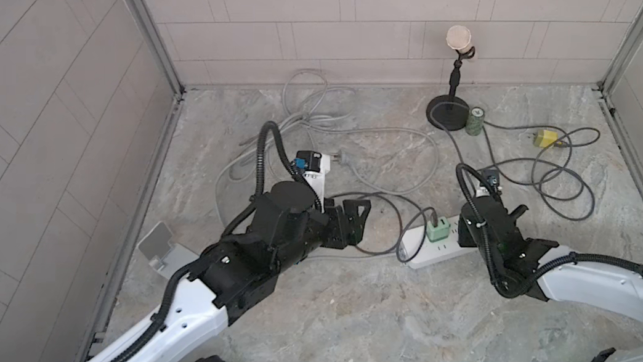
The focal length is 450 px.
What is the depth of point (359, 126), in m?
1.13
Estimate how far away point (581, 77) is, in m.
1.24
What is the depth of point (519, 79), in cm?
124.0
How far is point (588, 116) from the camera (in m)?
1.15
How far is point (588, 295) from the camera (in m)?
0.56
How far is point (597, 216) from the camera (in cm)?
97.0
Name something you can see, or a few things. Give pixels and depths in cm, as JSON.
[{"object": "green charger plug", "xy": [441, 230], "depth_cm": 87.3}, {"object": "green camouflage tape roll", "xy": [475, 119], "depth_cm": 107.0}, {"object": "beige microphone on stand", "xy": [448, 111], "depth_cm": 114.0}]
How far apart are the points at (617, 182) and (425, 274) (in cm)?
49.5
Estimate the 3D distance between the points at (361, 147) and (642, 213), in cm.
63.3
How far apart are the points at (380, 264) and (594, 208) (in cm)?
47.7
